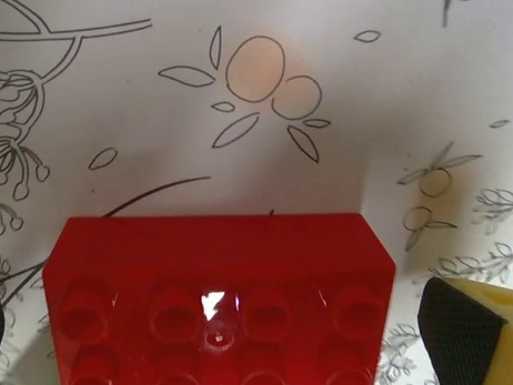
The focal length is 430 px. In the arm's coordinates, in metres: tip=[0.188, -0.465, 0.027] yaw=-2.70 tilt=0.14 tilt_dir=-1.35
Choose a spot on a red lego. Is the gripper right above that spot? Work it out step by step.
Red lego: pixel (258, 307)
Going straight down, the gripper lands at: (209, 300)
Offset right in the picture ≈ 0.008 m
Offset up in the picture ≈ 0.010 m
Picture right, in the arm's axes = (cos(yaw), sin(yaw)) = (cos(-2.70), sin(-2.70)) = (-0.904, -0.427)
Picture up, in the arm's axes = (-sin(yaw), cos(yaw)) = (0.427, -0.904)
Move = offset right × picture right + offset up × picture up = 0.008 × (-0.904, -0.427) + 0.010 × (0.427, -0.904) = (-0.003, -0.012) m
Target = tip + move = (0.188, -0.465) + (-0.003, -0.012) = (0.185, -0.477) m
Length of the move = √((-0.003)² + (-0.012)²) = 0.012 m
Lined up (within 0.02 m)? 0.012 < 0.02, so yes
